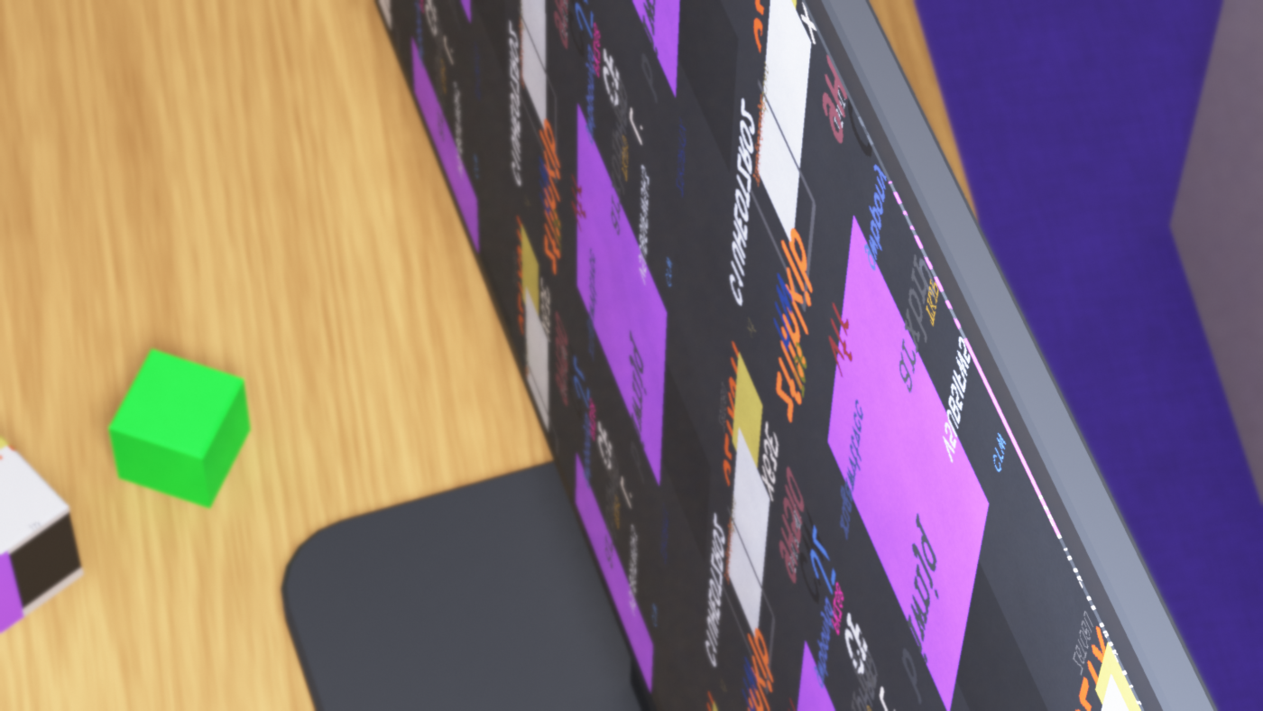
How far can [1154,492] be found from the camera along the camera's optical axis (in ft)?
5.99

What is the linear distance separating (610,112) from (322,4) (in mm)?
409

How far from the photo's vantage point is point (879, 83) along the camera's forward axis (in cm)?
61.1

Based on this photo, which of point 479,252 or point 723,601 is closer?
point 723,601

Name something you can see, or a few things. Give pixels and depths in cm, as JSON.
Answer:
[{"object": "block", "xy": [180, 429], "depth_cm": 107.2}]

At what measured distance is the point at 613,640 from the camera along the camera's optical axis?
3.471ft

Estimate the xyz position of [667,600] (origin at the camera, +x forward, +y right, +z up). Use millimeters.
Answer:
(906, 9, -63)

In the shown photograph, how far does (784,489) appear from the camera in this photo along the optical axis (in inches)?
29.40

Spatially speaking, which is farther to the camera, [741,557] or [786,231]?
[741,557]

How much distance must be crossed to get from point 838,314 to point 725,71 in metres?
0.06

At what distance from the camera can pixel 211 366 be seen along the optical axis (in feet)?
3.68

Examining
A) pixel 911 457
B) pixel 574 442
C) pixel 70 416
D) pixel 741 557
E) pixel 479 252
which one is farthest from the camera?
pixel 70 416

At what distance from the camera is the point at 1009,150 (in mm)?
1948

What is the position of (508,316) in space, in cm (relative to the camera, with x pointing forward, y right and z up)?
(102.4, -3.6, 1.1)

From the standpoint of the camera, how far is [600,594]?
106.7 cm

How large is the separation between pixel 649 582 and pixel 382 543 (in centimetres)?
17.3

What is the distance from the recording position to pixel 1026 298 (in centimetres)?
189.2

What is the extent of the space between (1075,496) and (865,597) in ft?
0.47
